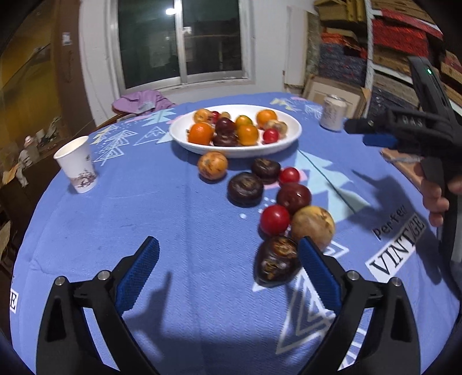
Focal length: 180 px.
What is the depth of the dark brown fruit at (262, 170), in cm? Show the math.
True size ≈ 3.7 cm
Edge pixels: (251, 167), (278, 175)
Apparent size = √((278 − 251)² + (175 − 167)²) = 28 px
Distance = focal length × true size / apparent size = 180 × 3.7 / 28 = 23.8 cm
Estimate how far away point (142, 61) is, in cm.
104.3
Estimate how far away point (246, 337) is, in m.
0.099
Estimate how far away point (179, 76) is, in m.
1.223
